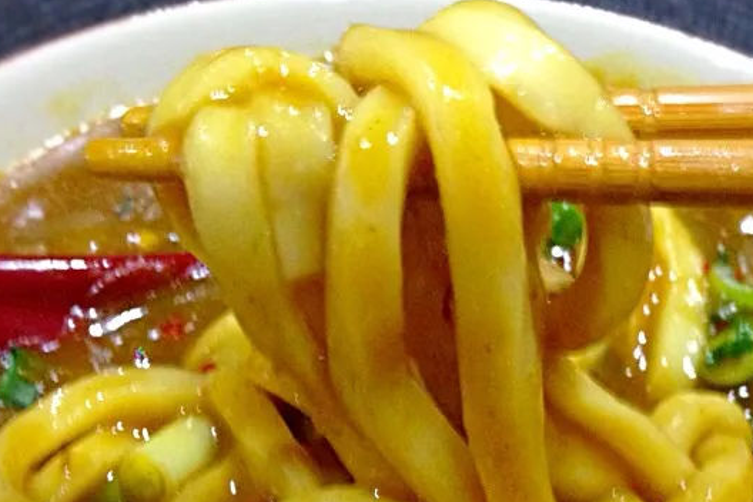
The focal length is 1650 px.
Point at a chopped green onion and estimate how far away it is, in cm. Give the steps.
Location: (167, 458)
Endpoints: (126, 491), (213, 425)
Size in pixels = √((213 - 126)² + (491 - 425)²) = 109 px
True size ≈ 1.4 cm
Distance = focal length × true size / size in pixels = 1650 × 1.4 / 109 = 21.2 cm
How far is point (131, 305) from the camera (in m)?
0.231
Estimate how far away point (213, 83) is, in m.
0.172
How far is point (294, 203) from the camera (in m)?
0.171
